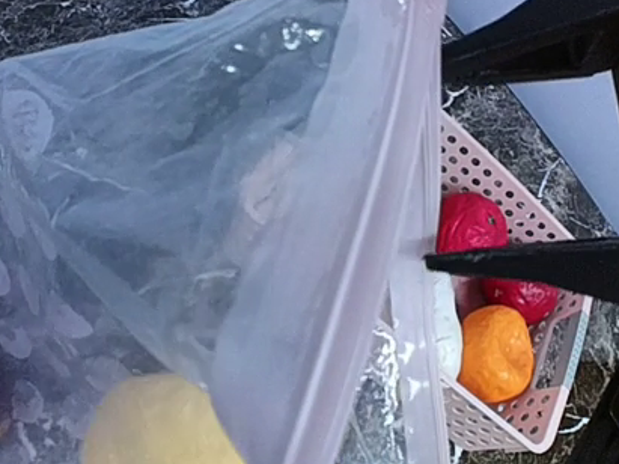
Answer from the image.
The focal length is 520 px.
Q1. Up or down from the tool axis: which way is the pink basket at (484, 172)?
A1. down

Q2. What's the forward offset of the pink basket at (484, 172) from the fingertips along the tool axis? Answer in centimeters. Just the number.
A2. 34.0

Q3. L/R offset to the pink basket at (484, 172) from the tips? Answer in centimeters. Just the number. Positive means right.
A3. +17.7

